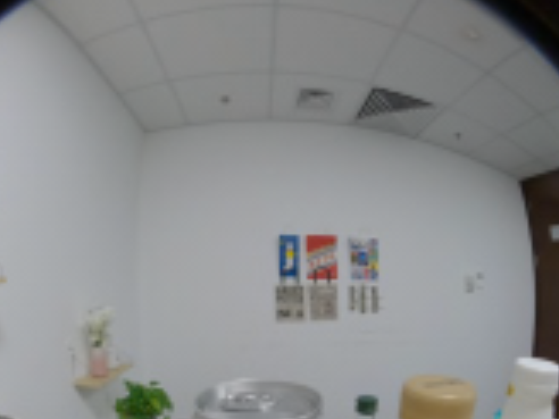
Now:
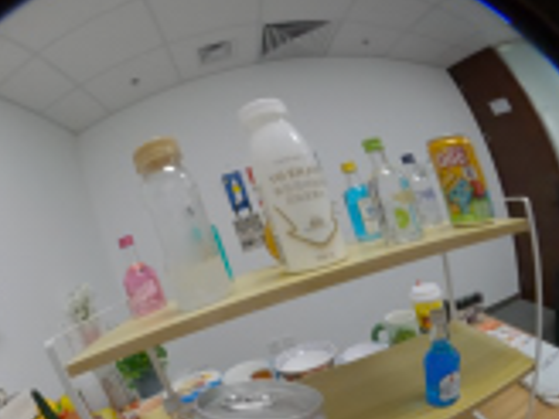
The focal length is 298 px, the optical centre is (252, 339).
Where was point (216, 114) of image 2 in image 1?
[294, 167]
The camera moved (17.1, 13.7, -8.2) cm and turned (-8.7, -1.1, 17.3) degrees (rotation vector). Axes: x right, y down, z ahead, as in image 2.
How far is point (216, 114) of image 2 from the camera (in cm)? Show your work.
Same point in image 1: (294, 167)
Lens distortion: too large to triangulate
Depth by eye ≈ 163.9 cm
